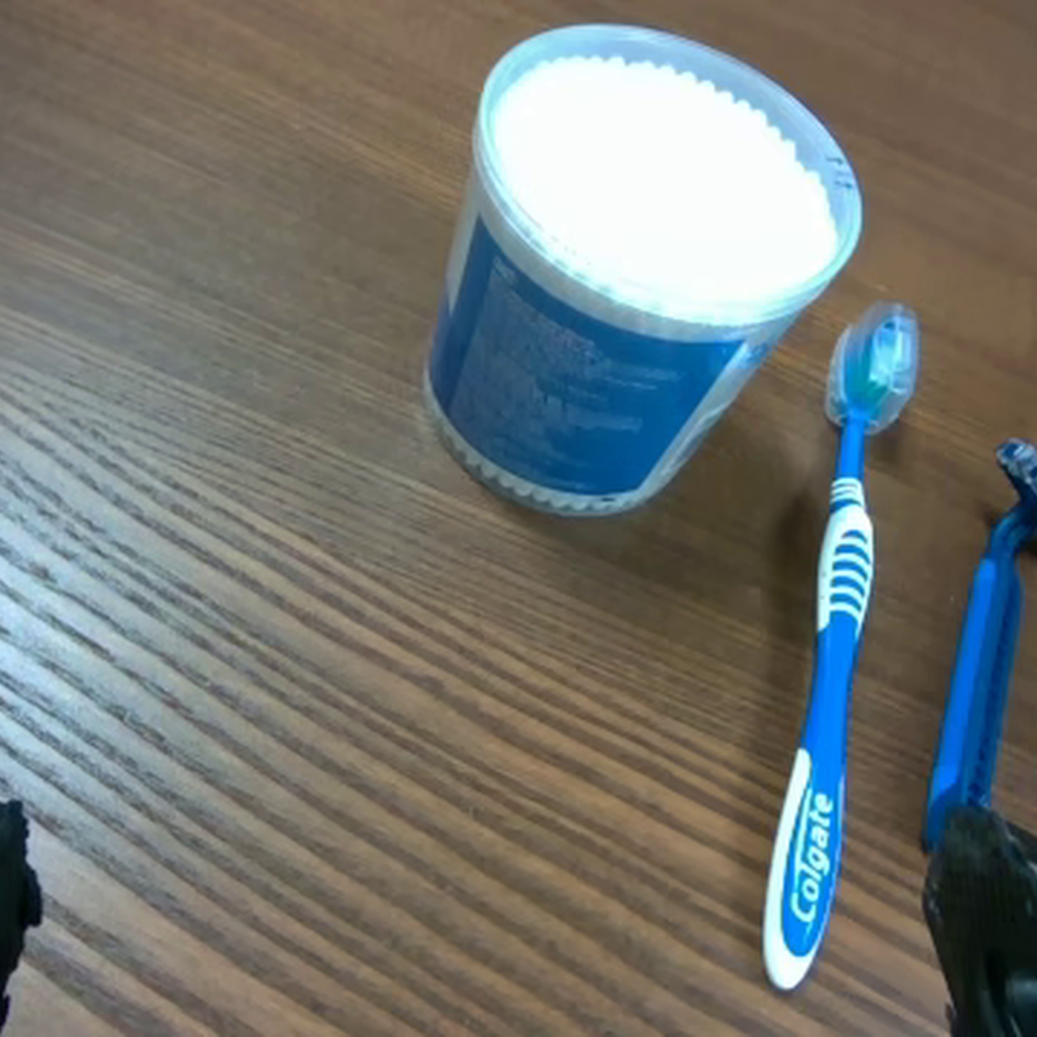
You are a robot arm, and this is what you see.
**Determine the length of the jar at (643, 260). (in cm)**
It's about 10.9 centimetres long.

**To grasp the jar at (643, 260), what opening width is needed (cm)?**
My estimate is 7.3 centimetres.

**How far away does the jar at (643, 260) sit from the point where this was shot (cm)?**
Depth: 17.7 centimetres.

